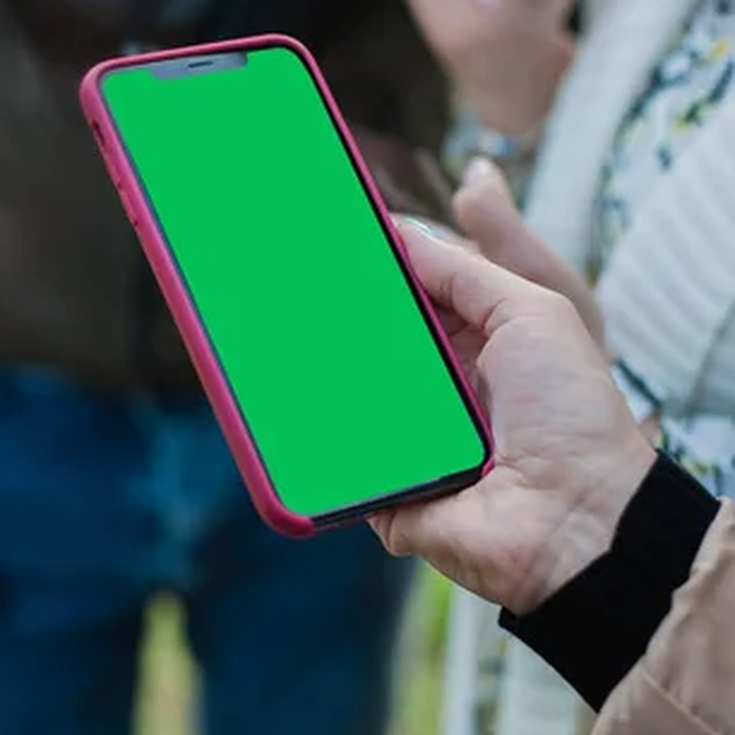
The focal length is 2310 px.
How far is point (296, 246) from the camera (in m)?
0.673
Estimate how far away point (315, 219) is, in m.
0.677
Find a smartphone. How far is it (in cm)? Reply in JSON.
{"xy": [284, 282], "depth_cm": 66.7}
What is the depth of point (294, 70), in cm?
71.0
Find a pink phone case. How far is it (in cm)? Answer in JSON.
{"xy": [186, 301], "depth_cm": 65.2}
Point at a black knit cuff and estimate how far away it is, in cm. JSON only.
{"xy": [623, 587], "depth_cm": 61.4}
